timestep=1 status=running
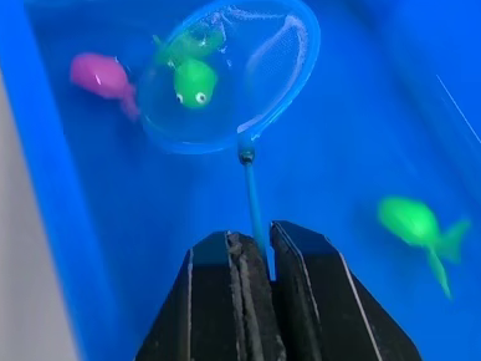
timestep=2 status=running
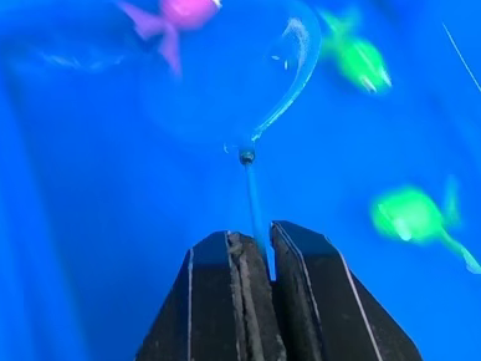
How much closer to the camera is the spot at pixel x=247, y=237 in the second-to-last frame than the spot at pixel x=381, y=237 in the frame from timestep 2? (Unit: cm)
9.7cm
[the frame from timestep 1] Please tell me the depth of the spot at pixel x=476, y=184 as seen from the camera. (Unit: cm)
22.4cm
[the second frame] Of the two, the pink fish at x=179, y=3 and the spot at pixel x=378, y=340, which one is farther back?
The pink fish at x=179, y=3
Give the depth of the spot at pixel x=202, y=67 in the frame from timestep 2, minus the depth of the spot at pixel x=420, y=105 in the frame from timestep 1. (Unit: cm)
-5.9cm
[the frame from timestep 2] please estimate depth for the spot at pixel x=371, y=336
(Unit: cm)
6.2cm
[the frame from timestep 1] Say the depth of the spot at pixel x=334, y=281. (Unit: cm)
6.9cm
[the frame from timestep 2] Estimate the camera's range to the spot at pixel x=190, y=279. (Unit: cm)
7.0cm
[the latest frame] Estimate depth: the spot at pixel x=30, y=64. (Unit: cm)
17.6cm
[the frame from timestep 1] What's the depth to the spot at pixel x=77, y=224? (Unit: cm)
10.6cm
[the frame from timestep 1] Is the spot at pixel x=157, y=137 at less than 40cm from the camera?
Yes
